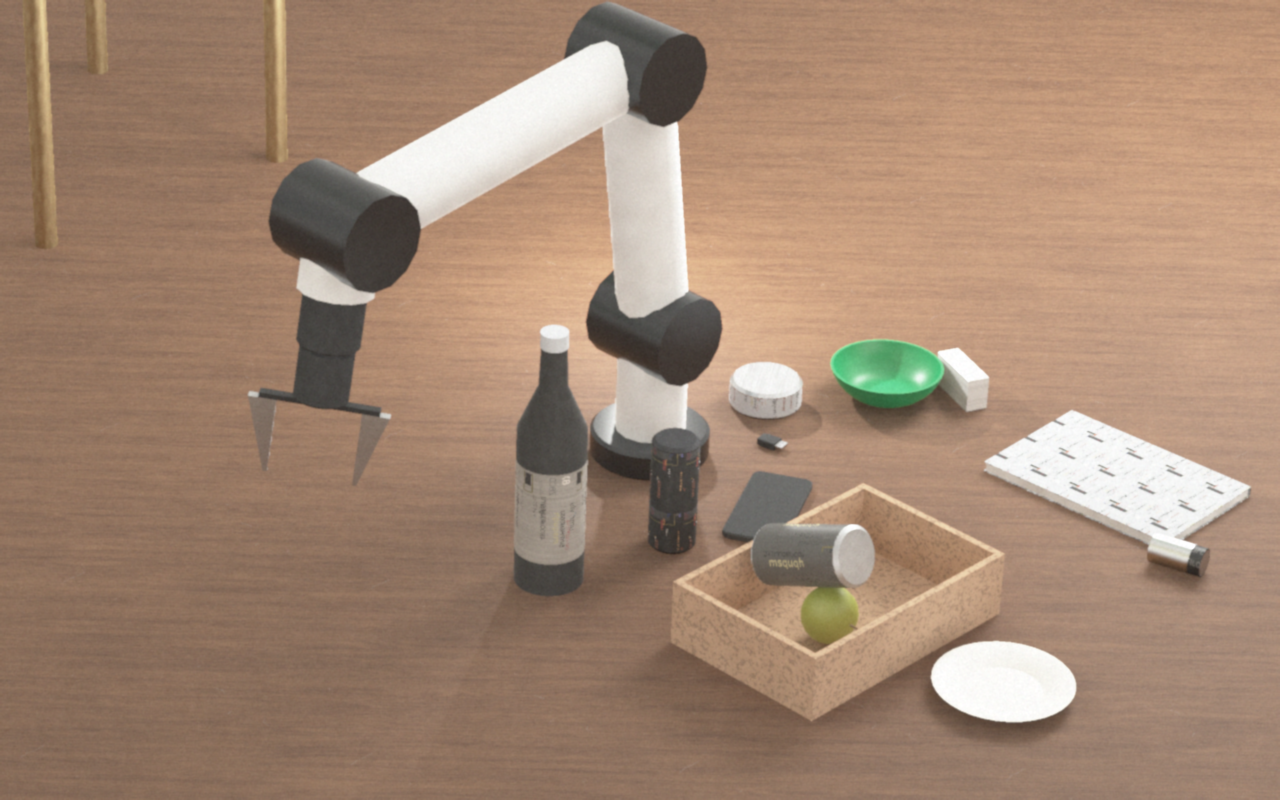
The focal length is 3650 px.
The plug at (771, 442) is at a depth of 4.2 m.
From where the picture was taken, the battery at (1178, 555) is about 4.0 m away.
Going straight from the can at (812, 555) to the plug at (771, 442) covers 0.4 m.
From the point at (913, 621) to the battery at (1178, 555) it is 0.4 m.
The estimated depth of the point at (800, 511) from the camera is 4.1 m.
